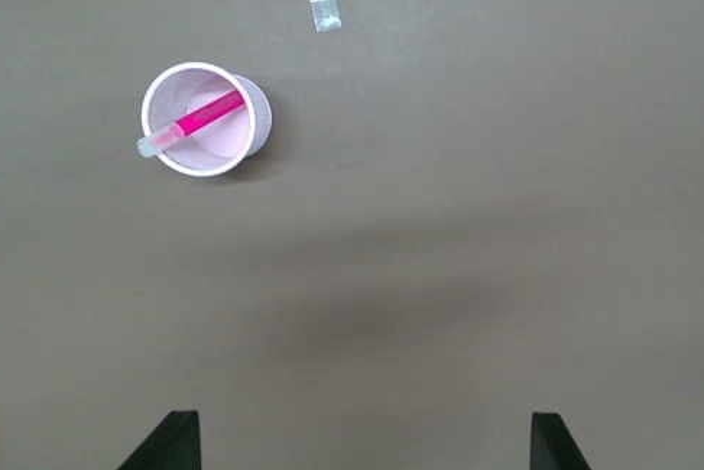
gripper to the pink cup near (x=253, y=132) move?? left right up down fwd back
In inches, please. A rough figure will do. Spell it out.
Left by five inches, then up by four inches, then forward by twelve inches.

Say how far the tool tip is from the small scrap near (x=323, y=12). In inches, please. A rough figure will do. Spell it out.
Seventeen inches.

